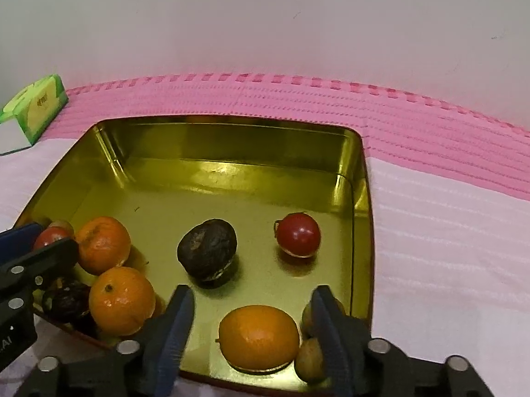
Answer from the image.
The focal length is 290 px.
Would the dark wrinkled fruit @ (x=208, y=250) make it through a 20 mm-wide passage? (yes/no) no
please estimate depth for the green box @ (x=28, y=114)
Use mm. 296 mm
Camera distance of the dark round fruit @ (x=67, y=301), in mm? 138 mm
how far away is the orange @ (x=259, y=337) from the camera in this shot
Use mm. 122 mm
